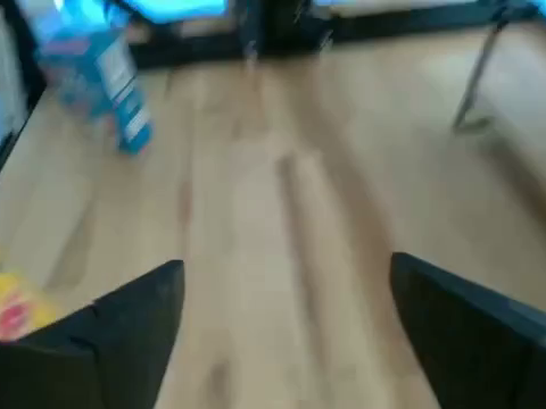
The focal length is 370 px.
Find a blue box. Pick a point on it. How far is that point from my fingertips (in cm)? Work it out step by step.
Where the fingertips would meet: pixel (287, 268), depth ≈ 10.9 cm
Blue box: pixel (85, 63), depth ≈ 34.1 cm
Forward = object depth - fingertip depth = 34.1 - 10.9 = 23.2 cm
Right of the fingertips ≈ -16.6 cm
Down from the fingertips ≈ -15.2 cm
Distance = √(forward² + right² + down²) = √(23.2² + (-16.6)² + (-15.2)²) = 32.3 cm
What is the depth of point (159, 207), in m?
0.369
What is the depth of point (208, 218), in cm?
35.3
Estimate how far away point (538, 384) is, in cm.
5.6
